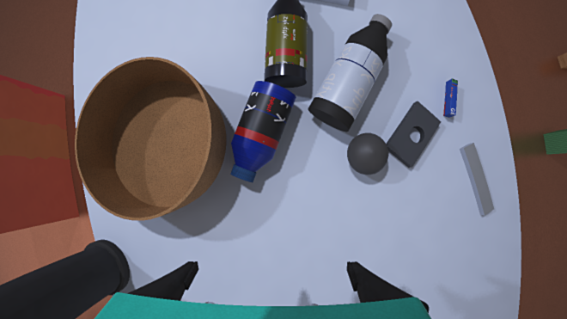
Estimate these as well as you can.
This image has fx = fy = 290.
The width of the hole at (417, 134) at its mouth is 23 millimetres.
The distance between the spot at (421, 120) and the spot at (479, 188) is 139 millimetres.
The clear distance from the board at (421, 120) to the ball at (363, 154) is 8 millimetres.
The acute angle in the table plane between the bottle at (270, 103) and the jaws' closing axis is 69 degrees.
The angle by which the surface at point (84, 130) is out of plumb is 1 degree.
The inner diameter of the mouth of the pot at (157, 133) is 188 millimetres.
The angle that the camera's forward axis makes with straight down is 3 degrees.
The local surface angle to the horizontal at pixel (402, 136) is 0 degrees.
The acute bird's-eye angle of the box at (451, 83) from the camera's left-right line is 79 degrees.
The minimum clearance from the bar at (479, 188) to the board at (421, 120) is 52 millimetres.
